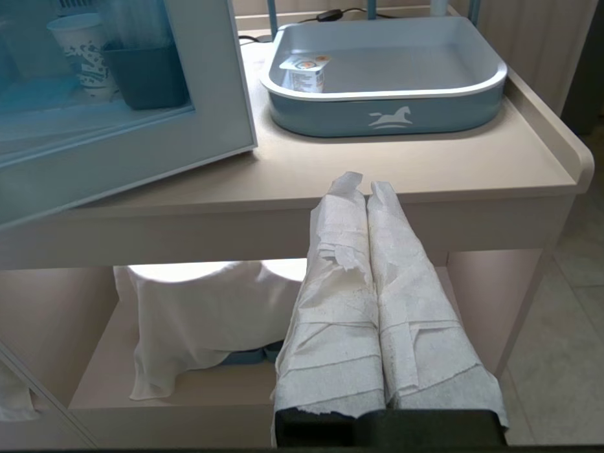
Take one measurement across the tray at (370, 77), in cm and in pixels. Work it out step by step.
Actual span ≈ 33.0 cm
Opposite edges: (263, 84), (507, 69)
Span in pixels = √((507 - 263)² + (84 - 69)²) = 244 px
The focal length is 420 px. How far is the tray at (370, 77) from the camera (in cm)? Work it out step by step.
Depth = focal length · actual span / span in pixels = 420 · 33.0 / 244 = 56.8 cm
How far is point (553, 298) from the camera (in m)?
1.420
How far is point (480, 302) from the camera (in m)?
0.783
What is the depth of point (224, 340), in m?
0.802
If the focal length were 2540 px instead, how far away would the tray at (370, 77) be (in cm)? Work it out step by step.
Depth = focal length · actual span / span in pixels = 2540 · 33.0 / 244 = 343.5 cm
